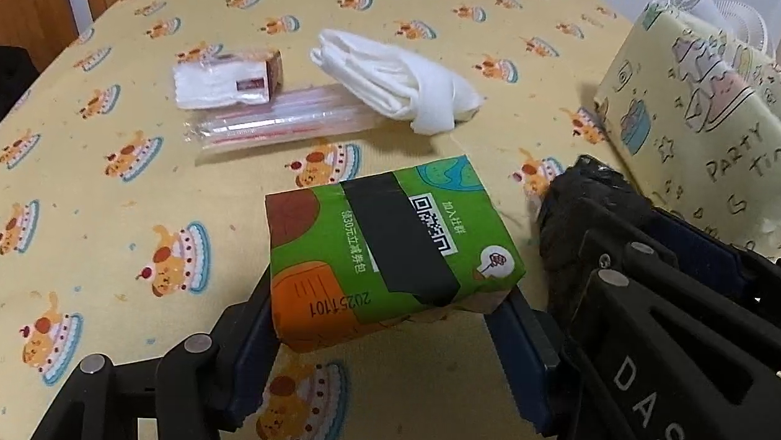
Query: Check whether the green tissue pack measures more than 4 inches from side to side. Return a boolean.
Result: False
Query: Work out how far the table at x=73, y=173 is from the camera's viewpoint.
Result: 6.8 inches.
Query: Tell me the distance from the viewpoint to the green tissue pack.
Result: 4.1 inches.
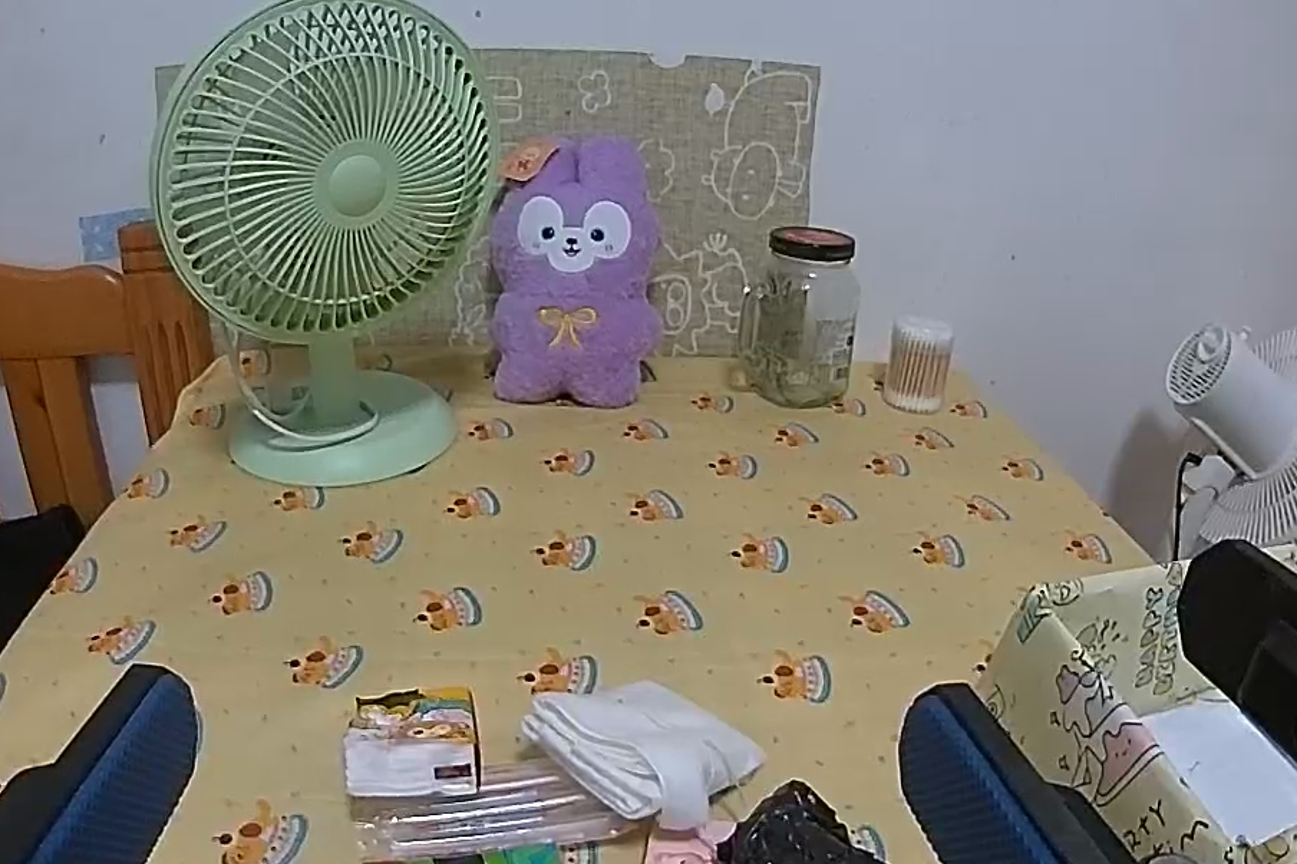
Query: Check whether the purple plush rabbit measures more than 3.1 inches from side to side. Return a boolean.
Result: True
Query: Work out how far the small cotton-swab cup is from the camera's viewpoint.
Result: 27.9 inches.
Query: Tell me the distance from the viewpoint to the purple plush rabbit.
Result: 27.2 inches.
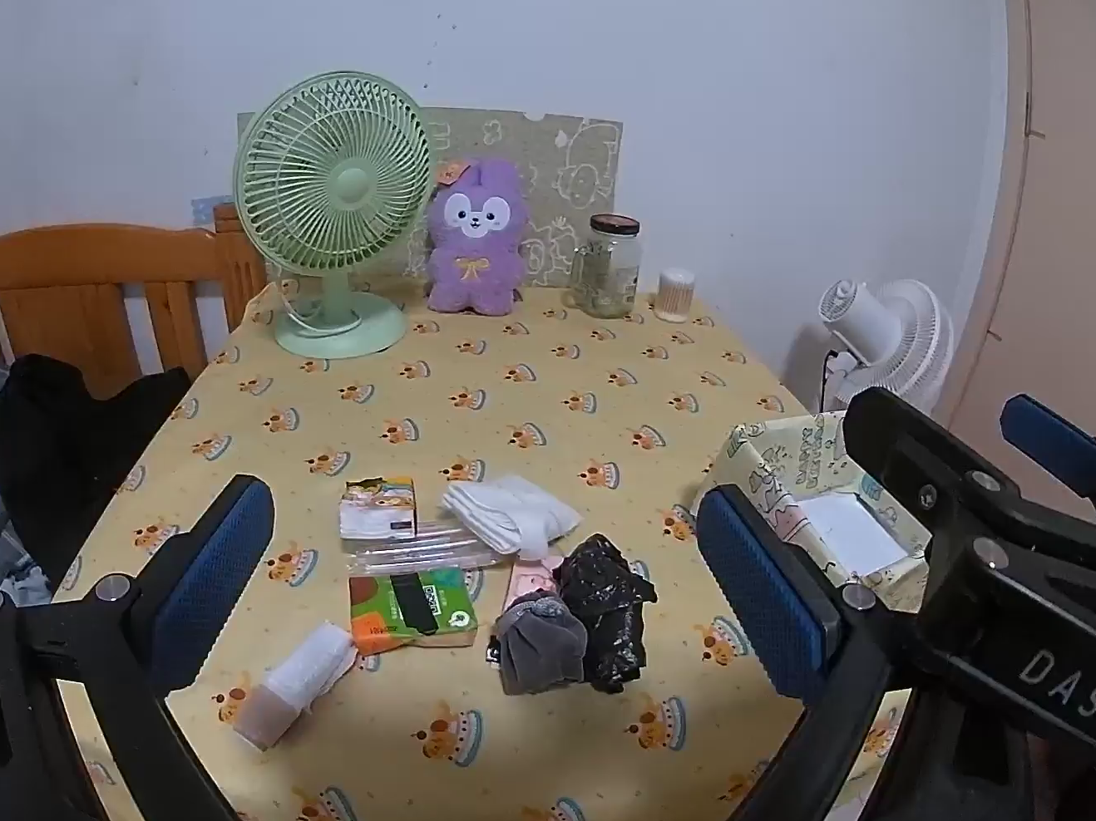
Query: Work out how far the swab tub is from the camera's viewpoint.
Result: 28.5 inches.
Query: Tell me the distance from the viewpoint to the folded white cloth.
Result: 12.3 inches.
